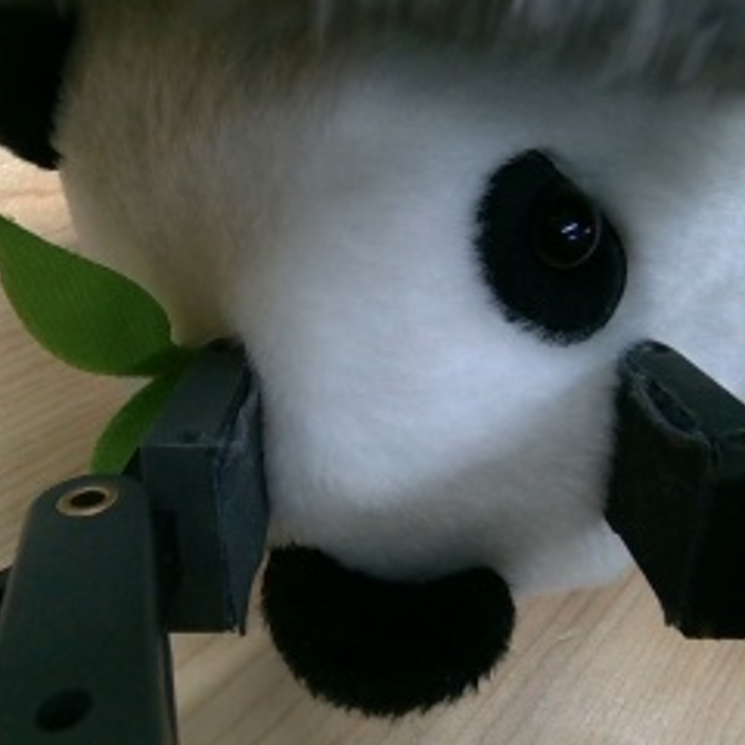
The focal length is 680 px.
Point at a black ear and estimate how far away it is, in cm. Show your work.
Pixel: (392, 644)
Edge pixels: (268, 623), (503, 650)
Size in pixels = √((503 − 268)² + (650 − 623)²) = 237 px
Actual size ≈ 3.0 cm
Depth = focal length × actual size / size in pixels = 680 × 3.0 / 237 = 8.6 cm
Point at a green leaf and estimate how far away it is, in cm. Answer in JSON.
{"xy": [85, 311], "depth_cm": 10.6}
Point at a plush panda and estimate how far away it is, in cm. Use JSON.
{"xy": [442, 194], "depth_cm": 7.6}
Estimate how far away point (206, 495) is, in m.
0.07
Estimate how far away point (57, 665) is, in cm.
4.9
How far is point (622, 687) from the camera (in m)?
0.15
